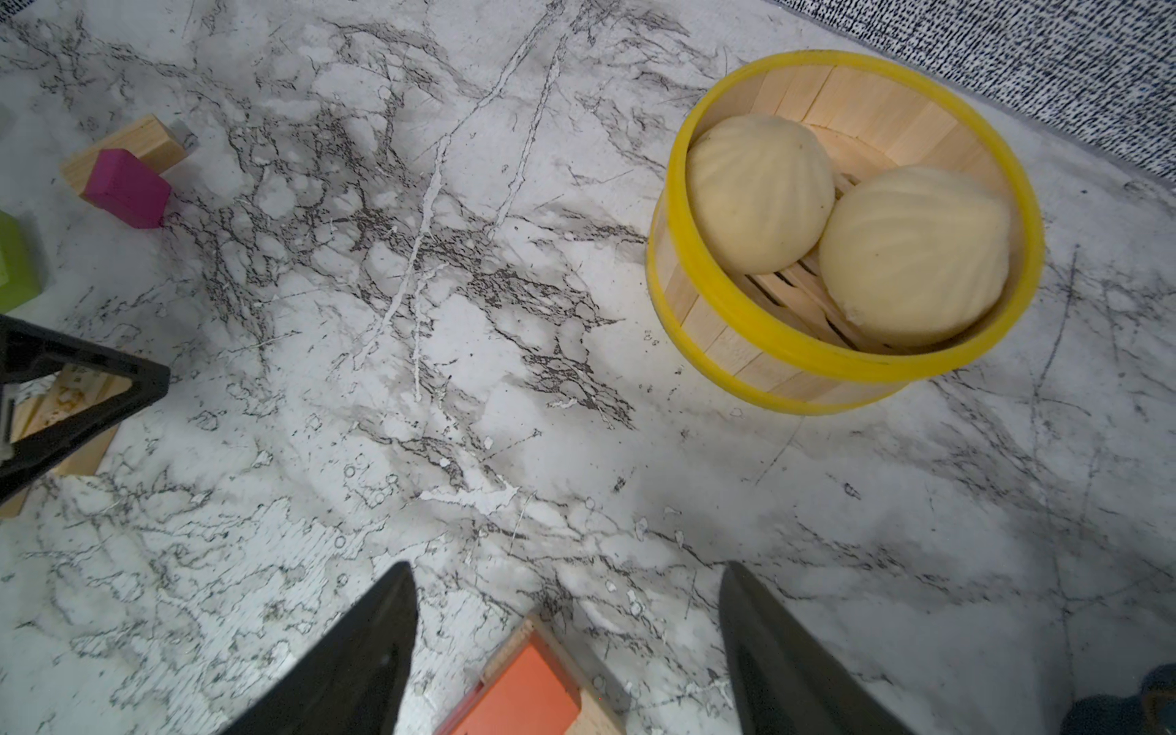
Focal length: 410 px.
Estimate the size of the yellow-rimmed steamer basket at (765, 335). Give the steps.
Actual span ≈ 16.4 cm
Opposite edges: (766, 57), (899, 388)
Span in the image = √((899 − 766)² + (388 − 57)²) = 357 px
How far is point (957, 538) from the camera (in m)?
0.199
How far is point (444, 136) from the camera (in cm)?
27.6
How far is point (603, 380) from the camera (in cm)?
22.4
